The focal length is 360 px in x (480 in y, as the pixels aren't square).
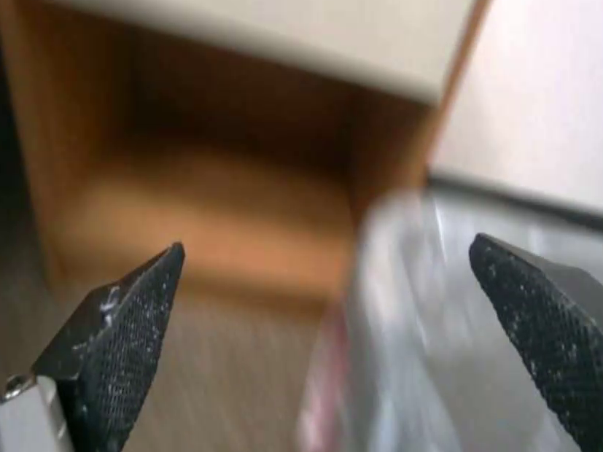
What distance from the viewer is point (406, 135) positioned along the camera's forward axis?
40.1 centimetres

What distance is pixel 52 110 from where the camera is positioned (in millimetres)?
353

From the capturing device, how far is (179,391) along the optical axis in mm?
393

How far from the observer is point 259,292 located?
1.468ft

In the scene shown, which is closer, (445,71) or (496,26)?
(445,71)

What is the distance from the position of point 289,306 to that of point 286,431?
4.46 inches

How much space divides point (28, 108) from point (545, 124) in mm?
736

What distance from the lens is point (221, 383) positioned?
412mm

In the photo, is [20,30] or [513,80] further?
[513,80]

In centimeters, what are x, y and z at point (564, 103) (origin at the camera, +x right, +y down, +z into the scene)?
(45.1, -15.8, 59.8)

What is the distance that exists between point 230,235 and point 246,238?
0.02 meters

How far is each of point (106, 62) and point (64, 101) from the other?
115 mm

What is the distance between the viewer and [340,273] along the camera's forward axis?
1.553 ft

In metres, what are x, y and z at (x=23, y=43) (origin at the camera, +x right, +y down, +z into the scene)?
(-0.241, -0.119, 0.299)

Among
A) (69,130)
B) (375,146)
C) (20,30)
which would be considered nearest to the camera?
(20,30)

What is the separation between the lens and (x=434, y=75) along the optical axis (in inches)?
12.60

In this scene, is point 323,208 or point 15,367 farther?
point 323,208

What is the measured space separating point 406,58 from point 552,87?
1.423 feet

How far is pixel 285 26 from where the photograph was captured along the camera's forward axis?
0.29 metres

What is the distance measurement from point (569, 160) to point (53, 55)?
2.610 ft

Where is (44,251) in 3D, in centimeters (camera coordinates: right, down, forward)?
(-29.1, 2.2, 39.5)

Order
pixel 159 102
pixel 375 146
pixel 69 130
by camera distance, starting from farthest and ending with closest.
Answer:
pixel 159 102, pixel 375 146, pixel 69 130

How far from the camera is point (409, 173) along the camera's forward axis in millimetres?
387
